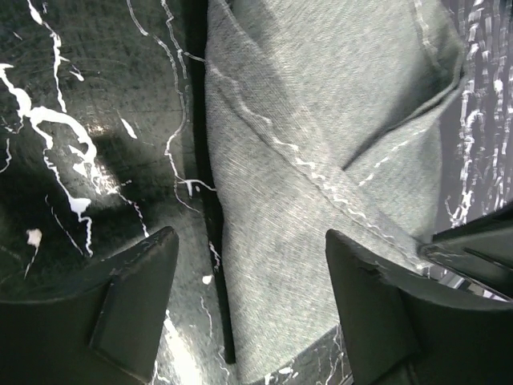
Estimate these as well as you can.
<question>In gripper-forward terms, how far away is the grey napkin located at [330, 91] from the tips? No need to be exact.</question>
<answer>11 centimetres.</answer>
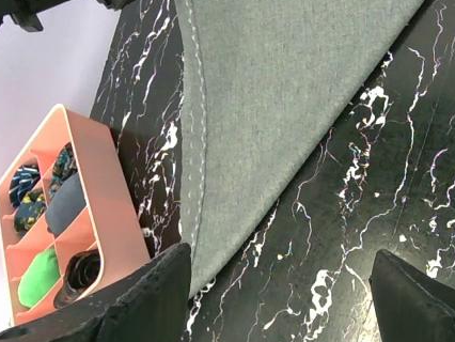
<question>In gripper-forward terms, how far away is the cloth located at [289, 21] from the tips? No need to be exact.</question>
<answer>40 centimetres.</answer>
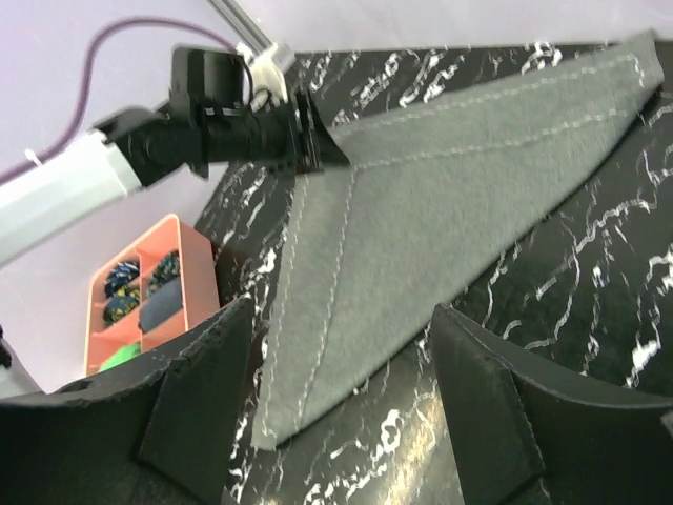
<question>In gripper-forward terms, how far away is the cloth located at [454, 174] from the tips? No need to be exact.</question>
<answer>34 centimetres.</answer>
